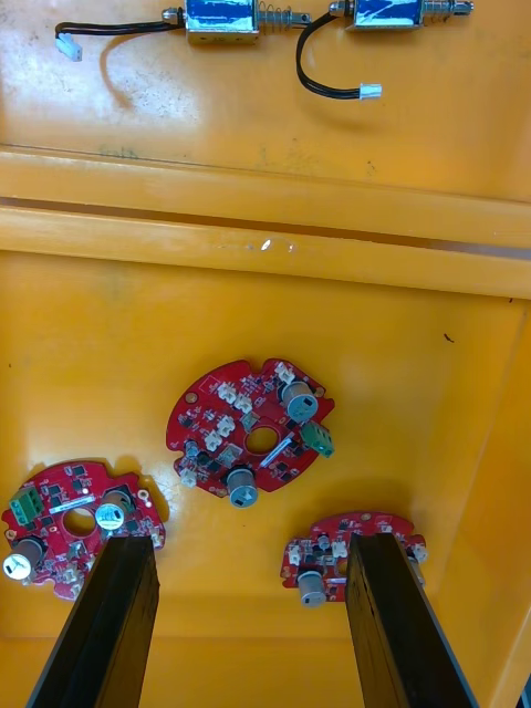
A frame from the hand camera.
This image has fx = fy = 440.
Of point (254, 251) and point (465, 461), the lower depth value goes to point (254, 251).
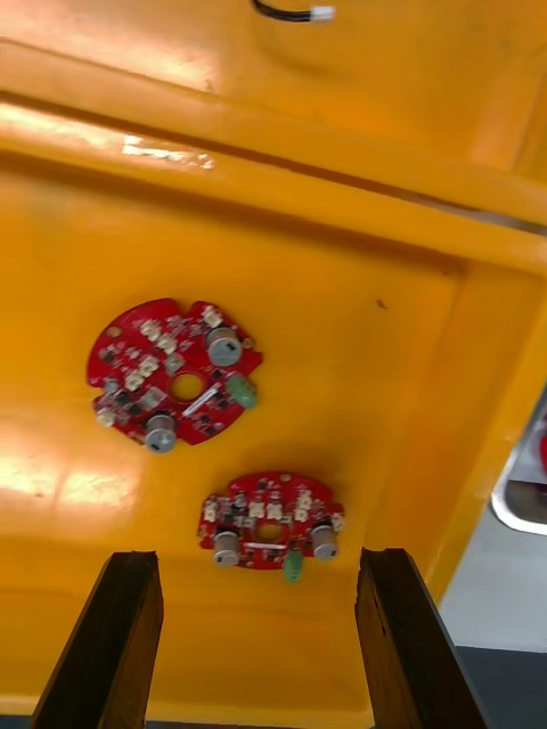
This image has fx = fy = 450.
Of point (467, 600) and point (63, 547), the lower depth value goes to point (63, 547).
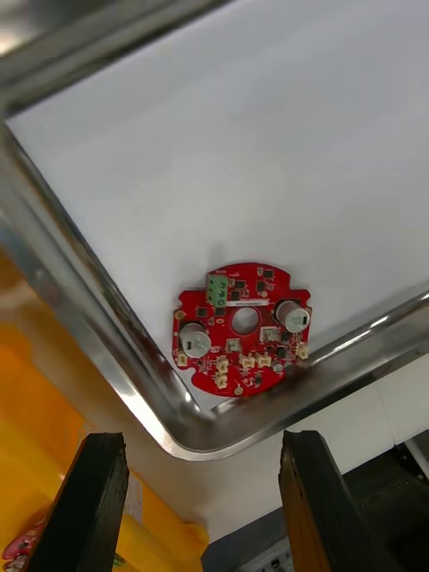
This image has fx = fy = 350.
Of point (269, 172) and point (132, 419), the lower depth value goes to point (269, 172).
